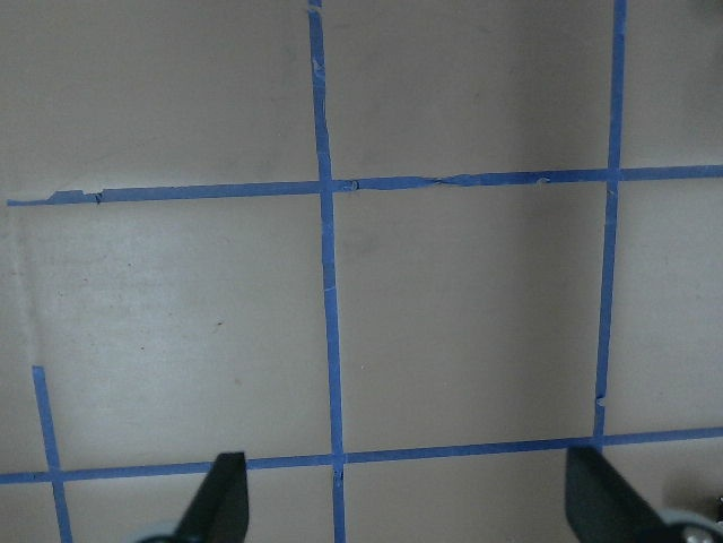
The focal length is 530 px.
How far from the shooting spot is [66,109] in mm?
402

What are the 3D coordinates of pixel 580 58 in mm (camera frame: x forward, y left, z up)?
(418, -172, 170)

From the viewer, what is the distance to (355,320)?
0.448m

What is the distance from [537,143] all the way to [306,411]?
0.299 metres

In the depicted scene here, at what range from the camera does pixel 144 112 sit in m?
0.406

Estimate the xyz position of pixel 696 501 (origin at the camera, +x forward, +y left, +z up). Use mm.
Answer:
(503, -321, -222)

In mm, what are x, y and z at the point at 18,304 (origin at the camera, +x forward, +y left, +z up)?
(428, 283, -27)

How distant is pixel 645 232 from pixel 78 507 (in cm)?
55.1

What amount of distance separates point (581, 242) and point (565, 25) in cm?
17.4

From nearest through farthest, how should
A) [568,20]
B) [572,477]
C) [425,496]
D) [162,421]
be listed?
[572,477] < [568,20] < [162,421] < [425,496]

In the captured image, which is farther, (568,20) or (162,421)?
(162,421)

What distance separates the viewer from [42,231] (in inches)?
16.48

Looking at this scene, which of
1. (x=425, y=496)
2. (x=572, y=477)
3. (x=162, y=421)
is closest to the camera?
(x=572, y=477)

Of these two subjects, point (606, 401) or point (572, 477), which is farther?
point (606, 401)

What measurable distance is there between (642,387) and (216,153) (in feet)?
1.390

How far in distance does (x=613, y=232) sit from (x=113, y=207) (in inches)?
16.28

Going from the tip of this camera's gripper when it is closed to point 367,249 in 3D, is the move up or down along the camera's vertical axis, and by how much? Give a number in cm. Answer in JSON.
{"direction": "up", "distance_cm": 7.6}

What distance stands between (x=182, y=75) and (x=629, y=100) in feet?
1.170

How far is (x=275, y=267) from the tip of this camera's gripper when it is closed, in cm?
29.5

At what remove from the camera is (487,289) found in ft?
1.476

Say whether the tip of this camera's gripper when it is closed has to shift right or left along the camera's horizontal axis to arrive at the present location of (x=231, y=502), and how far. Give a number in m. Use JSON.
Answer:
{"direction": "left", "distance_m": 0.044}

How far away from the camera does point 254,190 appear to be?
42.3 cm

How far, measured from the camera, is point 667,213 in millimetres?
446

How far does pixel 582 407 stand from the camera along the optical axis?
1.564 ft

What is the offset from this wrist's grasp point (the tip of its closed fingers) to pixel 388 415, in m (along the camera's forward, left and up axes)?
(0.306, -0.010, -0.070)

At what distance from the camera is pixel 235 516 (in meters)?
0.133

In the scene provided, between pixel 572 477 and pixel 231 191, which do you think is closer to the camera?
pixel 572 477
